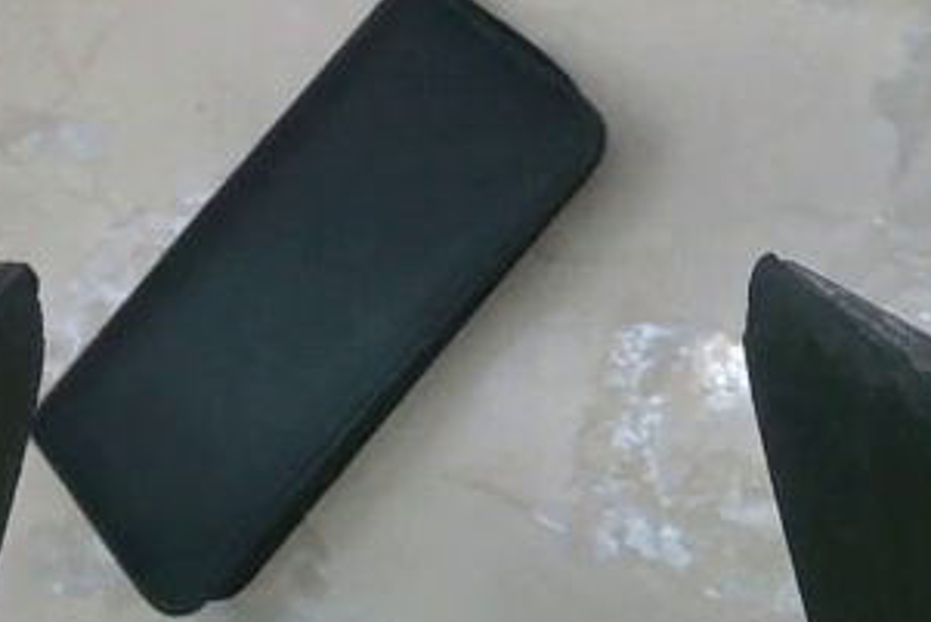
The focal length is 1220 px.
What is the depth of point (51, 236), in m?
0.49
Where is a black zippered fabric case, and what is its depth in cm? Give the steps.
Position in the image: (317, 286)
Opposite edges: (105, 540), (523, 39)
Size in the image = √((523 − 105)² + (540 − 39)²) = 652 px
Real size ≈ 22.4 cm
Depth = focal length × real size ÷ size in the image = 1220 × 22.4 ÷ 652 = 41.9 cm
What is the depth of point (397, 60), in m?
0.43
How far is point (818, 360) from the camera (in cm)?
12.3
